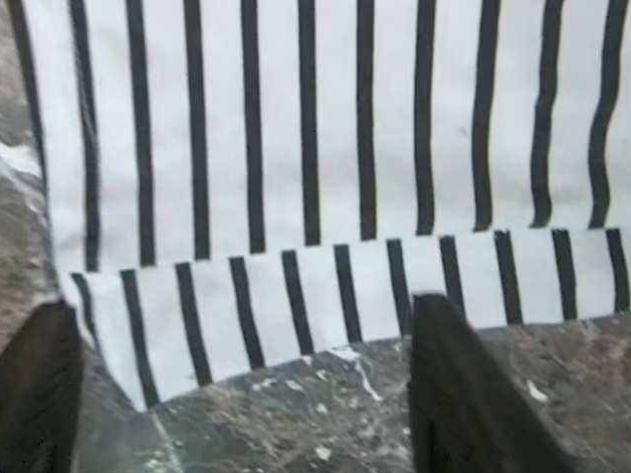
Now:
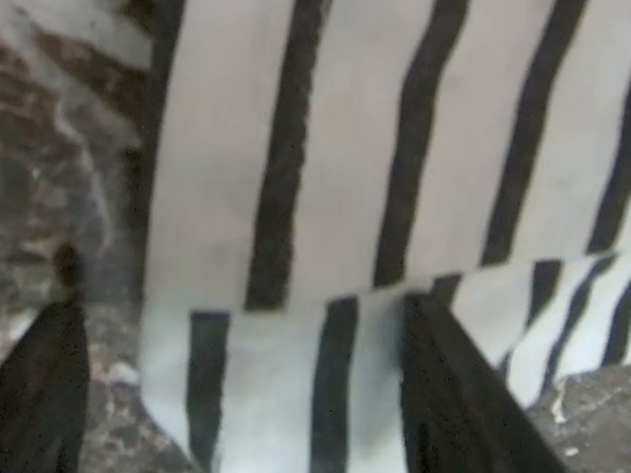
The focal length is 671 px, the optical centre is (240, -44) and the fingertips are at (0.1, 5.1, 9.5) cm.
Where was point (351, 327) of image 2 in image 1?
[190, 279]
